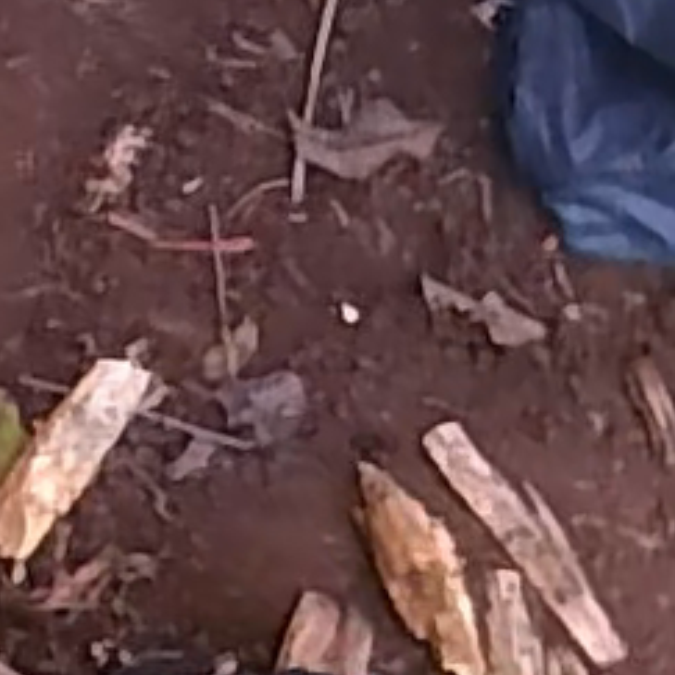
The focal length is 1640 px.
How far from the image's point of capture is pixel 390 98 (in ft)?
2.226

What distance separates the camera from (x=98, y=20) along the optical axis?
667mm

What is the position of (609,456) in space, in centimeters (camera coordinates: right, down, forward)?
(10.2, 4.5, 62.2)

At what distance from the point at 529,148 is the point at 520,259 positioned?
0.043 m

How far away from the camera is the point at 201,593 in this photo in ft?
1.863

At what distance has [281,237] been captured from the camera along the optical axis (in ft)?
2.090

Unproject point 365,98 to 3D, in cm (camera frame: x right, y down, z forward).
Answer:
(1.1, -9.6, 67.5)

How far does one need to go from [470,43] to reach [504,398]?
0.540 ft

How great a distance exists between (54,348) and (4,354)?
0.018 metres

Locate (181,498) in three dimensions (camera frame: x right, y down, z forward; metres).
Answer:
(-0.055, 0.057, 0.581)

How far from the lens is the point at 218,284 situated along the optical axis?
622 millimetres

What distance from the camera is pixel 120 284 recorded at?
0.612m

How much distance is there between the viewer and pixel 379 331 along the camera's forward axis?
2.071 ft

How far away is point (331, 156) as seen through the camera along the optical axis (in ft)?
2.151

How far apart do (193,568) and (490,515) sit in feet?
0.361

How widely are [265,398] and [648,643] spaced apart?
16.3cm

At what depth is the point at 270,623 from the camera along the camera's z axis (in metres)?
0.564
